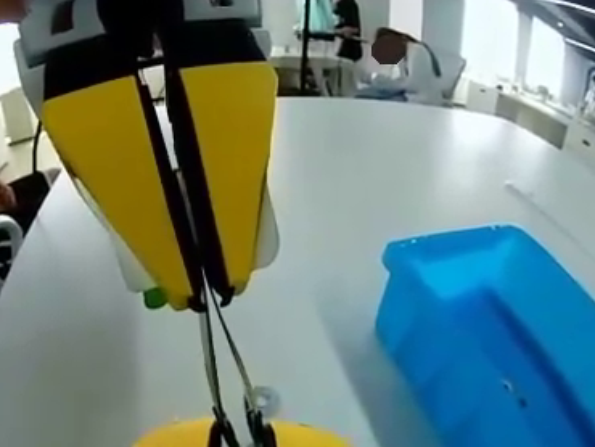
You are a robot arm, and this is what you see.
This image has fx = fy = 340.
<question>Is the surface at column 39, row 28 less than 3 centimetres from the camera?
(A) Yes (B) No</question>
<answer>(B) No</answer>
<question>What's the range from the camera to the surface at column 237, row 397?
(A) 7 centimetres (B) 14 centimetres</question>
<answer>(B) 14 centimetres</answer>
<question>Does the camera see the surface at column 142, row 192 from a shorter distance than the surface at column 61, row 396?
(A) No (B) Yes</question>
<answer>(B) Yes</answer>
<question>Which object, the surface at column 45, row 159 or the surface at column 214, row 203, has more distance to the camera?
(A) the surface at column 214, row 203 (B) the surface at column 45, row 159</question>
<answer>(B) the surface at column 45, row 159</answer>
